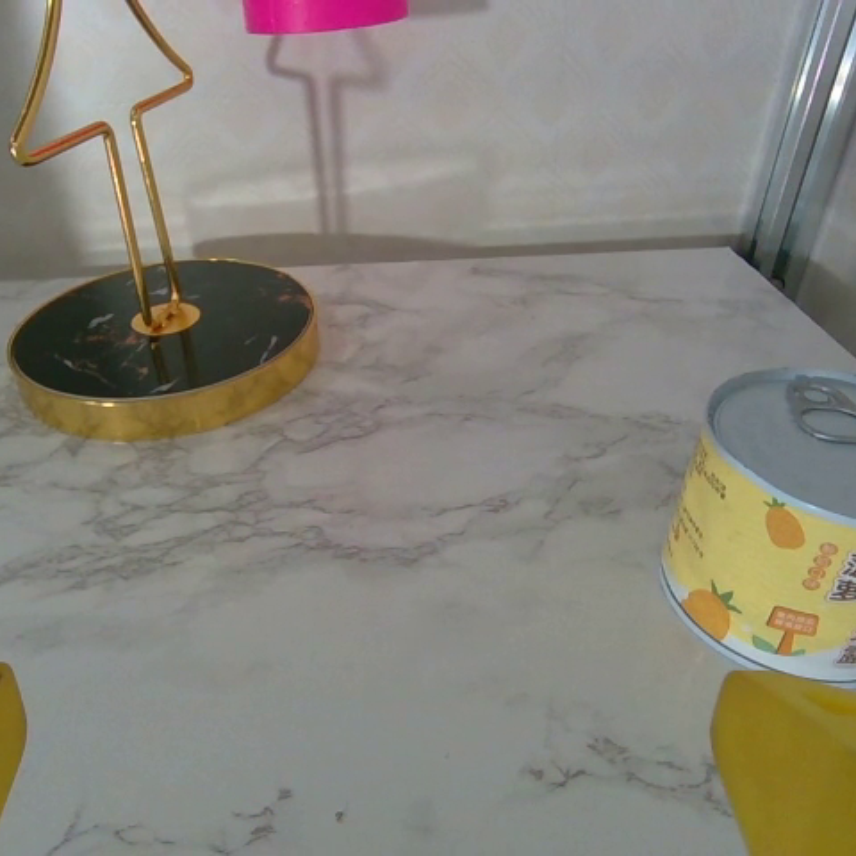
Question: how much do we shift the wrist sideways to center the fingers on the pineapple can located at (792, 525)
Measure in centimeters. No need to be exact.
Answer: right by 11 cm

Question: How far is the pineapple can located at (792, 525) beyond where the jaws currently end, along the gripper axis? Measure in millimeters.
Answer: around 85 mm

